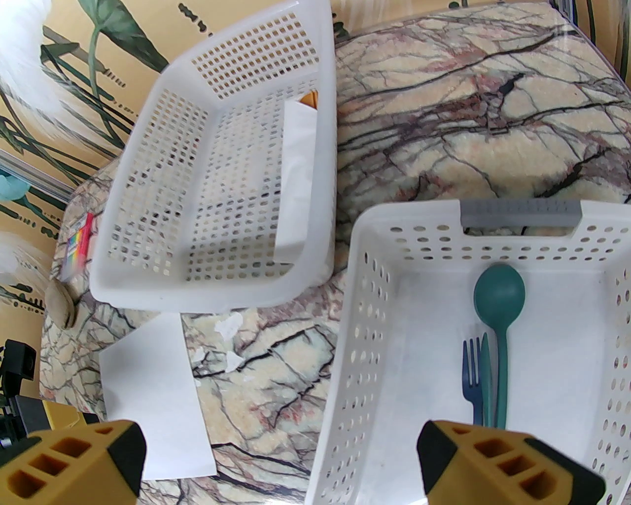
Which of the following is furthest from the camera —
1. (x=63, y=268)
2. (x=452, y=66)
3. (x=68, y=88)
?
(x=63, y=268)

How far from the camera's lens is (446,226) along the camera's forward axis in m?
0.176

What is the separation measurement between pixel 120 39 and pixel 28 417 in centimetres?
52.7

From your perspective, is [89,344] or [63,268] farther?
[63,268]

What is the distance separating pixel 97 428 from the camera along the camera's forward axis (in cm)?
7.5

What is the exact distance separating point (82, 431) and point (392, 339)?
21.9cm

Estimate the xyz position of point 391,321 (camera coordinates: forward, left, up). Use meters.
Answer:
(0.240, -0.081, -0.050)

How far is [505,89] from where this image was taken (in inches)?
9.52

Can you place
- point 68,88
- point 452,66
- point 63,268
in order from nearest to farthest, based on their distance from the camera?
1. point 452,66
2. point 68,88
3. point 63,268

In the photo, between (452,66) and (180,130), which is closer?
(452,66)

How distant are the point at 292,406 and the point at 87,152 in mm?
702

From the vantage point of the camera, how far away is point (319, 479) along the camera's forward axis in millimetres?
155

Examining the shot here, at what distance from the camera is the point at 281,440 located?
255 millimetres

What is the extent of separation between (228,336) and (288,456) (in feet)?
0.432

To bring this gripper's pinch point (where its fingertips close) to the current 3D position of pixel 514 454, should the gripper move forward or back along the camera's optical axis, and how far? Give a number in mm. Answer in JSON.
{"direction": "back", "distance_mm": 35}

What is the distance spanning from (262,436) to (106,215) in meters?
0.277

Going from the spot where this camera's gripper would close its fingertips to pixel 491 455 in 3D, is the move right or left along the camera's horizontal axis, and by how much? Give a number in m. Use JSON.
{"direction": "right", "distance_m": 0.048}

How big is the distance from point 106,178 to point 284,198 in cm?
50.8

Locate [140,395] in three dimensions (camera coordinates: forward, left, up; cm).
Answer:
(35.8, 18.0, -17.6)

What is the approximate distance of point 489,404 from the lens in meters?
0.176

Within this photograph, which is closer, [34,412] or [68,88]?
[34,412]

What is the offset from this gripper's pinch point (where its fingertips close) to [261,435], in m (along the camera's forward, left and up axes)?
(0.175, 0.023, -0.113)

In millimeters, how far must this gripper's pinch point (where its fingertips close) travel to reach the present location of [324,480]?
110

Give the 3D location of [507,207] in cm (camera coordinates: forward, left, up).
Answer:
(14.7, -12.1, 2.6)

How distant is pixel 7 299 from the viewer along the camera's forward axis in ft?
1.868

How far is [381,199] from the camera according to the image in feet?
0.924

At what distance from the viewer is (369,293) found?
0.668 ft
